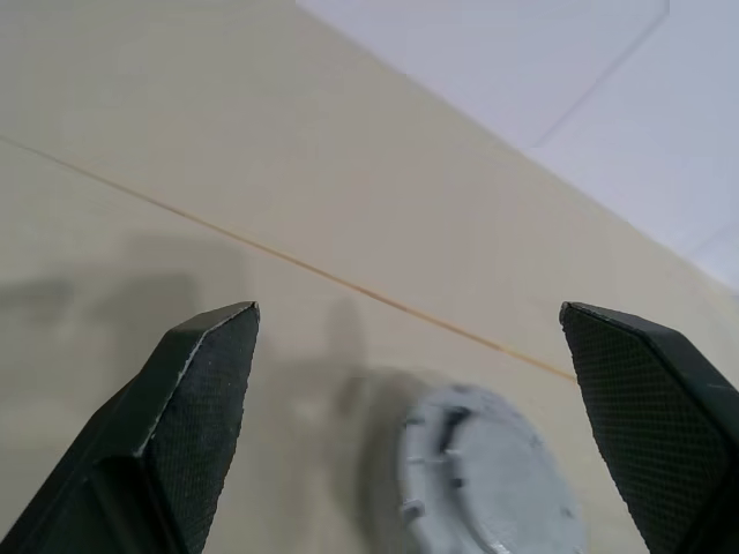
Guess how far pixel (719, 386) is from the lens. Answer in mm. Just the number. 64
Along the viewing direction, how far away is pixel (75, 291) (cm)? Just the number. 18.1
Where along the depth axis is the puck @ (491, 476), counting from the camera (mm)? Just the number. 175
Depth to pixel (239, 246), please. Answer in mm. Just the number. 246
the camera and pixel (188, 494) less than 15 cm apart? yes
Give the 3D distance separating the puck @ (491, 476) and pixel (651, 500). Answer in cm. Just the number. 11.2
